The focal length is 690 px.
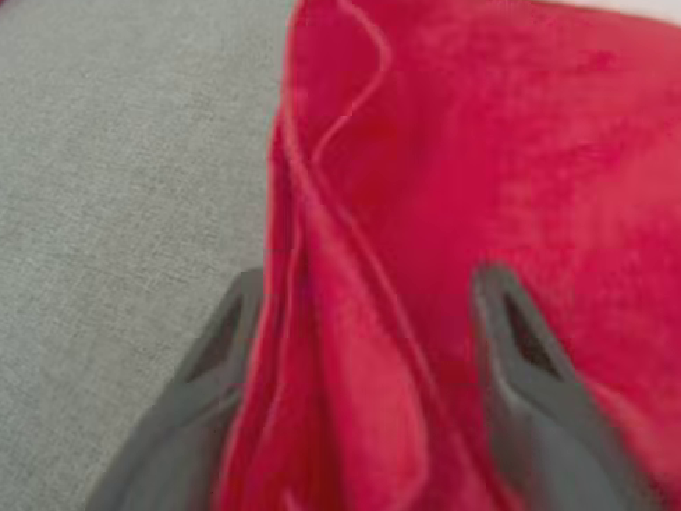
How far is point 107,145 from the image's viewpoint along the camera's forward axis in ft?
0.807

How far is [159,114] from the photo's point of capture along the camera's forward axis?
24.2 cm

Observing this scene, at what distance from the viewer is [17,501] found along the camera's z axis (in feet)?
0.588

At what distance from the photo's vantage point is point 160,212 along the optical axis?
0.210 meters

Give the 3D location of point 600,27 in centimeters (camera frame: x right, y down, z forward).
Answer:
(6.1, -5.3, 15.4)

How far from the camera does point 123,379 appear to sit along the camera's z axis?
18.1 cm

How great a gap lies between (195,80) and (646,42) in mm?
153

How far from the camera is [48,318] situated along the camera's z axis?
20.9cm

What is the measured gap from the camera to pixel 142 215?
214mm

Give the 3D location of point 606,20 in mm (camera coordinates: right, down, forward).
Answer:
(63, -56, 155)

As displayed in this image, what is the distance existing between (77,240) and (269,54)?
8.7cm

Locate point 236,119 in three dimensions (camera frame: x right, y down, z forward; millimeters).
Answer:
(-32, -43, 218)

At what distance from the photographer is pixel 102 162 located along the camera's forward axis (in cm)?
24.1

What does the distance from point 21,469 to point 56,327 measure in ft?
0.135

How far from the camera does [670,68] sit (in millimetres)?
144
